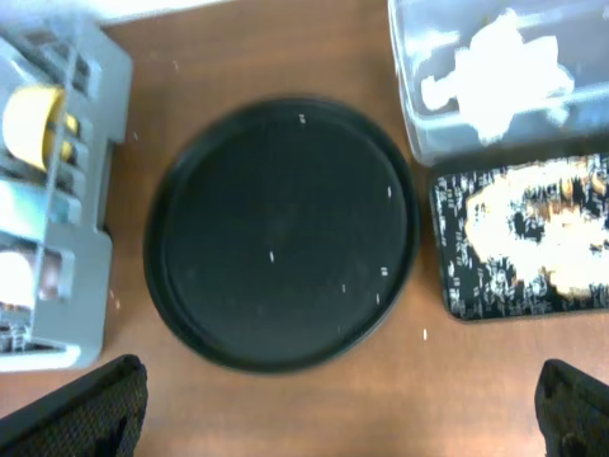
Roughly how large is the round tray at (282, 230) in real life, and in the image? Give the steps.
Physical span ~ 35.7 cm
Opposite edges: (199, 353), (364, 118)
Span in the image = sqrt((364 - 199)**2 + (353 - 118)**2) = 287 px
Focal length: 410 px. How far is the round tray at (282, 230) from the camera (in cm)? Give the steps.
Distance from the camera = focal length * physical span / span in the image = 410 * 35.7 / 287 = 51.0 cm
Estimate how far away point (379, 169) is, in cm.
52.1
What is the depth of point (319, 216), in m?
0.522
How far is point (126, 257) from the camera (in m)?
0.574
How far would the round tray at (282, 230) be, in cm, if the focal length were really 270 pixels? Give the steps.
Distance from the camera = focal length * physical span / span in the image = 270 * 35.7 / 287 = 33.6 cm
